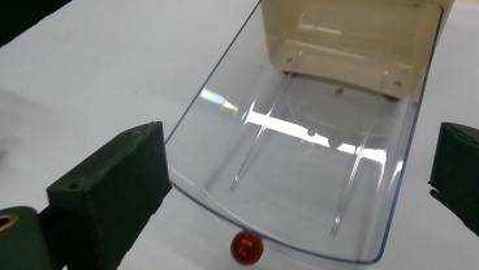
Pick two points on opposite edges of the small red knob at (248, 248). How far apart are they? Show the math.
Actual size ≈ 1.7 cm
Opposite edges: (231, 248), (263, 248)
Apparent size = 263 − 231 = 32 px
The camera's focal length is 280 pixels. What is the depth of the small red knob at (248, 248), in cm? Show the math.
Depth = focal length × actual size ÷ apparent size = 280 × 1.7 ÷ 32 = 14.9 cm
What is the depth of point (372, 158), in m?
0.21
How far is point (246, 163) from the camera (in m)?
0.22
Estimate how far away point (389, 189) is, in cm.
19.2
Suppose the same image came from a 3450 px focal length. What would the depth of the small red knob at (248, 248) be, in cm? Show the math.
Depth = focal length × actual size ÷ apparent size = 3450 × 1.7 ÷ 32 = 183.3 cm
